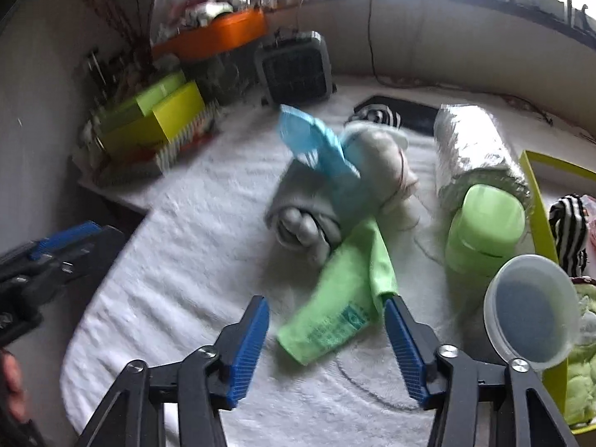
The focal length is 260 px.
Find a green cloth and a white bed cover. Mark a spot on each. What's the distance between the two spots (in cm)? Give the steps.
Green cloth: pixel (357, 276), depth ≈ 18.4 cm
White bed cover: pixel (336, 428), depth ≈ 13.2 cm
Offset across the image ≈ 9.6 cm
Depth offset = 18.4 − 13.2 = 5.2 cm
Distance = √(offset across the image² + depth offset²) = √(9.6² + 5.2²) = 10.9 cm
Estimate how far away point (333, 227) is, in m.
0.20
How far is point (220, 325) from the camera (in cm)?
18.9
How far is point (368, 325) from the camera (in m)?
0.17
